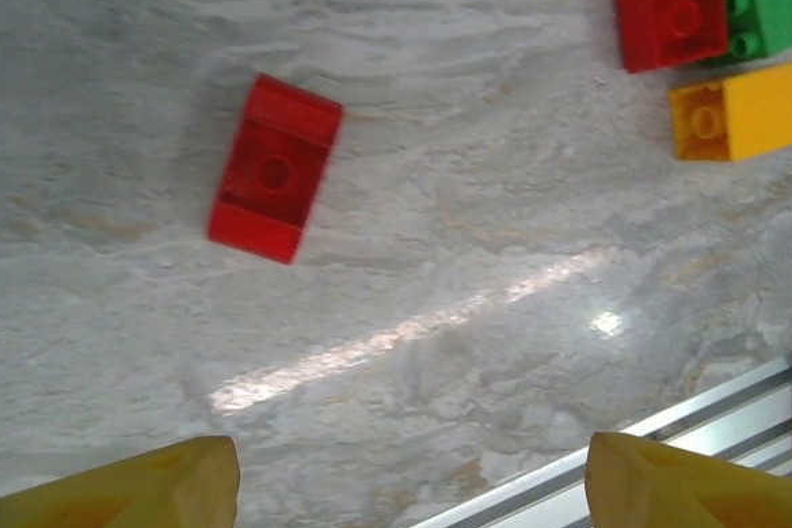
Q1. From the wrist camera's view, if the gripper slides right, is it moving away from or toward the green brick seen at (777, 2)?
A1. toward

Q2. Which vertical edge of the picture, right or left, is furthest from the yellow brick seen at (750, 114)?
A2. left

Q3. Pushing the yellow brick seen at (750, 114) rightward: does that bring it nearer the image centre?
A3. no

